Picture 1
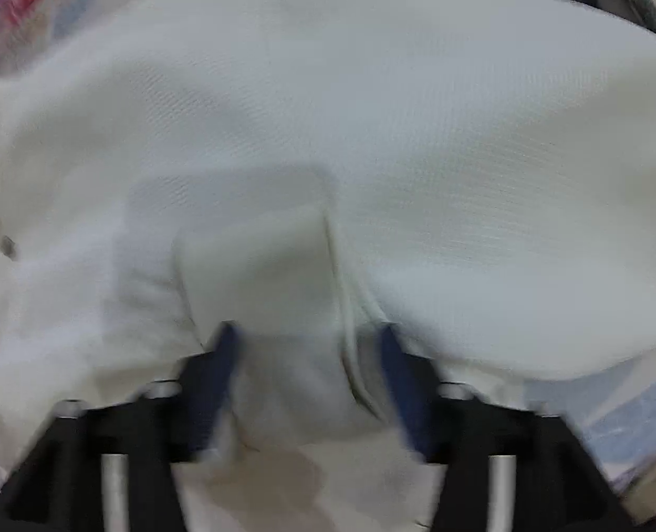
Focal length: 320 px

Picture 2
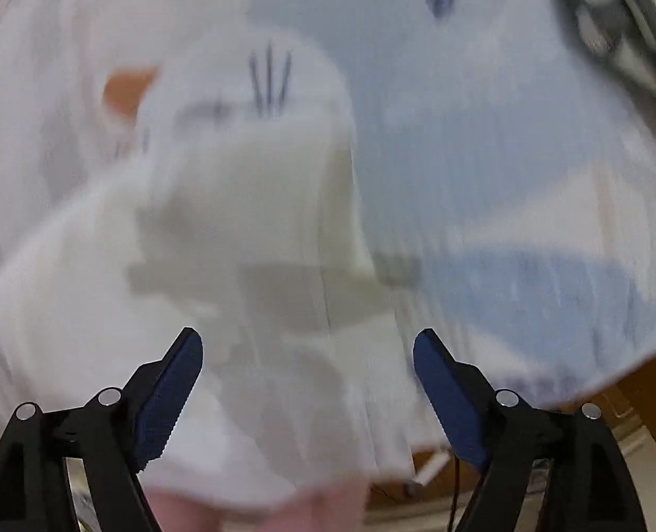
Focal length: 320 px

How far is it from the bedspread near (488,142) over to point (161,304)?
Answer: 23.0 cm
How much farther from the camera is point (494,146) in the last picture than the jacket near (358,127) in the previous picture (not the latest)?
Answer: 2.8 cm
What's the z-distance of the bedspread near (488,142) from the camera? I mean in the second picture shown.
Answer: 15.5 cm
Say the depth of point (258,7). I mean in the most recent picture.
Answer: 14.1 cm
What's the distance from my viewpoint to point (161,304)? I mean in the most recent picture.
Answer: 20.1 cm
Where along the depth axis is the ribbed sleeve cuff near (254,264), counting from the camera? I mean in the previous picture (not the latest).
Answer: 13.6 cm
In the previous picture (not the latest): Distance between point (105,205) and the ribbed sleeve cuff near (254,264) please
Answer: 8.2 cm
